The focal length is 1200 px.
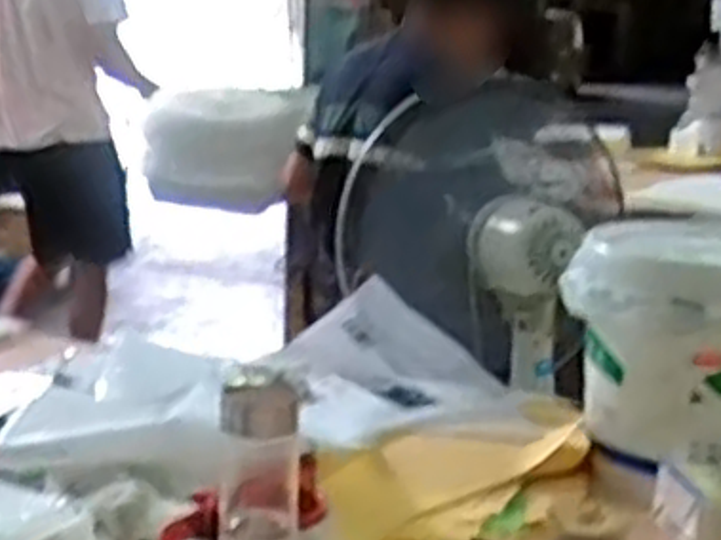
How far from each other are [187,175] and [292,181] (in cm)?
31.7

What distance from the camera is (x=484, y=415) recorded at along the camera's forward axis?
1.376 m

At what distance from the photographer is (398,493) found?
1179 mm

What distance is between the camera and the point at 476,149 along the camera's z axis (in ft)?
8.202

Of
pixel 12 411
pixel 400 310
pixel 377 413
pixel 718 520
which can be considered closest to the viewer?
pixel 718 520

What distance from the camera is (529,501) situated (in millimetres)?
1161

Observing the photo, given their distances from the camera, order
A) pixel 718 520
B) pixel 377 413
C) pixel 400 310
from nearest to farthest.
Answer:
pixel 718 520
pixel 377 413
pixel 400 310

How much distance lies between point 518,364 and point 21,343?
670 mm

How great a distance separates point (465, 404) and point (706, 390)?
32.9cm

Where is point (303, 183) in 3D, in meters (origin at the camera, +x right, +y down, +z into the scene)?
(-0.126, -0.190, 2.636)

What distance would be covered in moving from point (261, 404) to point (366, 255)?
0.910 m

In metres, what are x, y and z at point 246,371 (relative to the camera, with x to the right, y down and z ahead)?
(-0.139, 0.124, 1.447)

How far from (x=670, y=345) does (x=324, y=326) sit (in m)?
0.533

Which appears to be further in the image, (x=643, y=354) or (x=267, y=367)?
(x=267, y=367)

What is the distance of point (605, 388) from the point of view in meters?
1.218

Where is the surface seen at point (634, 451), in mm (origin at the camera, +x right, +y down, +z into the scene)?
(276, 183, 1211)

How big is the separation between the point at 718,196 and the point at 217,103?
46.08 inches

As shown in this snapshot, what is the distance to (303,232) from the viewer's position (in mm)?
2682

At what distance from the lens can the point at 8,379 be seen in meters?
1.311

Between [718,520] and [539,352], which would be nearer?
[718,520]

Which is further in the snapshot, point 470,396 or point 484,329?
point 484,329

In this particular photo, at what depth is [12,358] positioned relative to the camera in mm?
1573

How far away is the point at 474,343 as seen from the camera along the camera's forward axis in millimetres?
1613
